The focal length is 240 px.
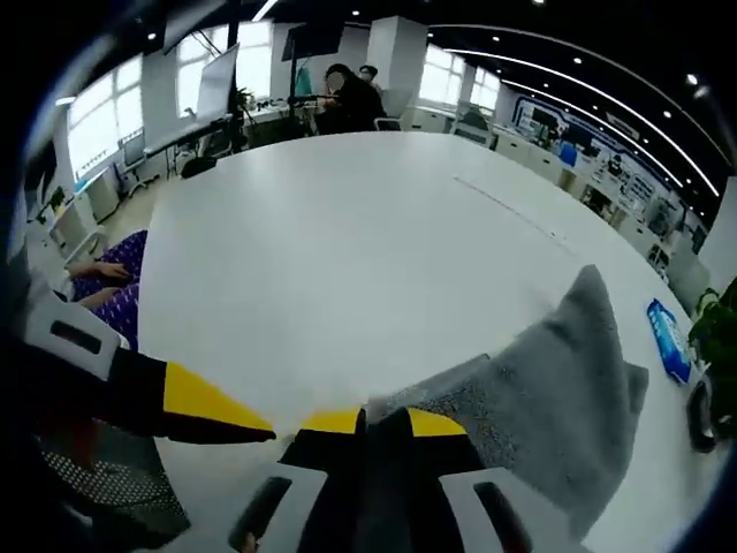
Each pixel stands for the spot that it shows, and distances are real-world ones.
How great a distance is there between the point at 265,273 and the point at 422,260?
15.7 centimetres

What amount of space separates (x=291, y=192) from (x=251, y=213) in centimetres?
7.6

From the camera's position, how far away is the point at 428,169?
47.2 centimetres

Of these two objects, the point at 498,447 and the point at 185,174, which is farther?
the point at 185,174

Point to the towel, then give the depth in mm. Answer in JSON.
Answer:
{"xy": [553, 392], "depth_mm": 145}

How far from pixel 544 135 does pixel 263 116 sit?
5.277m

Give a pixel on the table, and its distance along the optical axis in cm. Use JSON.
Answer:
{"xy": [344, 242], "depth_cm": 25.5}

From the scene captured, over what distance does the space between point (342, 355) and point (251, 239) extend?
0.178 metres

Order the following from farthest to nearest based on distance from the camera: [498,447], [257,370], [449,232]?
[449,232]
[257,370]
[498,447]

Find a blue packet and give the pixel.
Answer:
(668, 326)

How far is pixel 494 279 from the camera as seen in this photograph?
0.245m

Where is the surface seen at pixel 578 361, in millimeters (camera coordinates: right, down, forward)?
(178, 58, 158)

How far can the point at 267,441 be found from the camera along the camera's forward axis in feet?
0.386

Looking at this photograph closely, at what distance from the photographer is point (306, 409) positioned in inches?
5.38

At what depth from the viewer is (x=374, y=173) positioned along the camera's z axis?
1.362 ft

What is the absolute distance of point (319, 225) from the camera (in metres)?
0.274

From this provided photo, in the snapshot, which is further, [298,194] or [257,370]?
[298,194]

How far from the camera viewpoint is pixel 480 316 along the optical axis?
20.7cm

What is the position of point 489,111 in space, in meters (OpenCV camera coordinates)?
(1.186, -1.986, 1.849)

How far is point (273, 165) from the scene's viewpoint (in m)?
0.421
